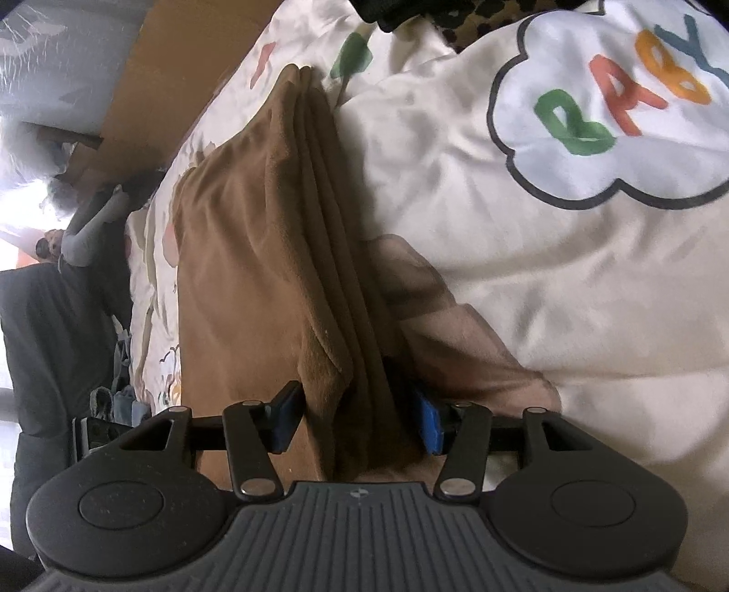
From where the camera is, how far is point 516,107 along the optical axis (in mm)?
128

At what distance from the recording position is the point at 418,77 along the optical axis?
0.155 meters

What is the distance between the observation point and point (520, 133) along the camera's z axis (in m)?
0.127

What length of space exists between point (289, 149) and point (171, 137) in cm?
72.3

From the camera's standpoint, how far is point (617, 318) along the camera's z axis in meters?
0.095

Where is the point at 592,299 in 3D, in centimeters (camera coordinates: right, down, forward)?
(8.3, -0.4, 10.4)

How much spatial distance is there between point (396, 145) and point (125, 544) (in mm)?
197

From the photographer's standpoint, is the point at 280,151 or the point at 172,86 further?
the point at 172,86

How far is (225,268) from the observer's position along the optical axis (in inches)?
9.54

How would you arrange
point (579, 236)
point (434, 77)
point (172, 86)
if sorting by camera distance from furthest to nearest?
point (172, 86) → point (434, 77) → point (579, 236)

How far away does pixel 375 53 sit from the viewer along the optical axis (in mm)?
188

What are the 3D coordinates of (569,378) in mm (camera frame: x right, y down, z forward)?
(75, 25, 106)

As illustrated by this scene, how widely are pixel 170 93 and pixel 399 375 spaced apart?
744 mm

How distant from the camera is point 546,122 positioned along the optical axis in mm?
118

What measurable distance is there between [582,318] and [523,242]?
38mm

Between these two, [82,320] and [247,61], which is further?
[82,320]

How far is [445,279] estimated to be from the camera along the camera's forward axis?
148mm

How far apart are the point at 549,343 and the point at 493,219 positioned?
5.5cm

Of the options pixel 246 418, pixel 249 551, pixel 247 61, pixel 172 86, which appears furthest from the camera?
pixel 172 86

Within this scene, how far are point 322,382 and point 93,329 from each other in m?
0.943

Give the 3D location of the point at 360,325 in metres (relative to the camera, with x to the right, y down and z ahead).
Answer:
(-0.001, 0.006, 0.132)

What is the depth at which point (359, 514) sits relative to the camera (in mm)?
52
